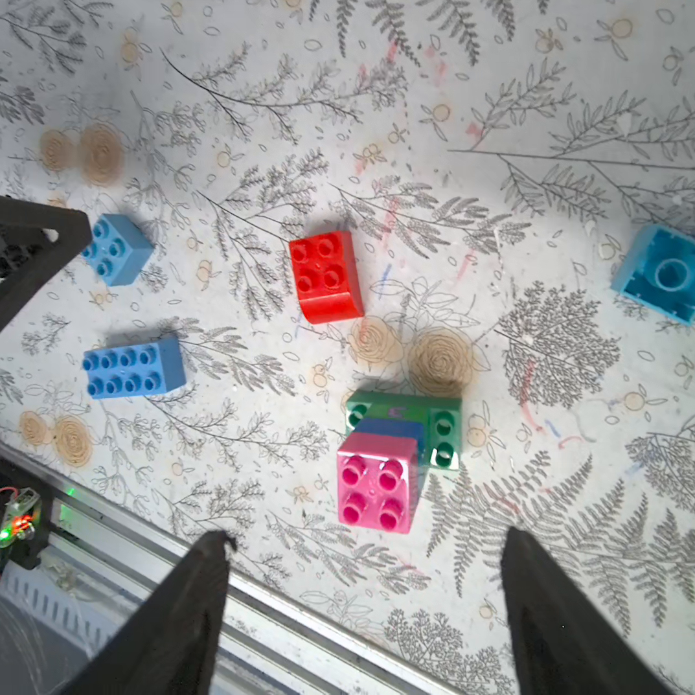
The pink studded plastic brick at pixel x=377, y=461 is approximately 1.3 inches in width.
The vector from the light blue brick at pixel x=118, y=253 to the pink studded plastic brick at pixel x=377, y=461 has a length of 8.1 inches.
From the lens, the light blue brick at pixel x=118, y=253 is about 10.8 inches away.
